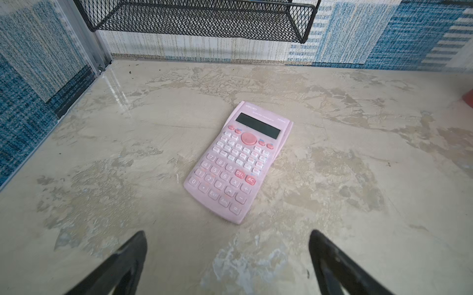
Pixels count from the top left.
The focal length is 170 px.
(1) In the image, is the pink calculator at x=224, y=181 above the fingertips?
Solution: Yes.
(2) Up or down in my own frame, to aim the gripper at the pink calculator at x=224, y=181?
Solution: The gripper should go down.
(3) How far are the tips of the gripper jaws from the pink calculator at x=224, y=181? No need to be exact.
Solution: Estimated at 85 mm.
